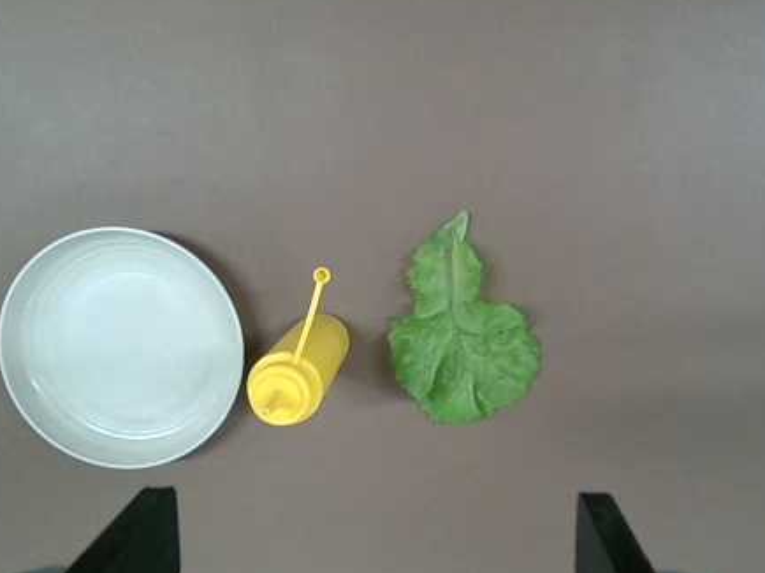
### If grasping right here misses the leaf, should the retry be further to the left or right in the camera view?
1. left 2. right
2

### If I drag the leaf straight toward the yellow squeeze bottle at (289,380), which way does it move in the image, left or right?
1. right 2. left
2

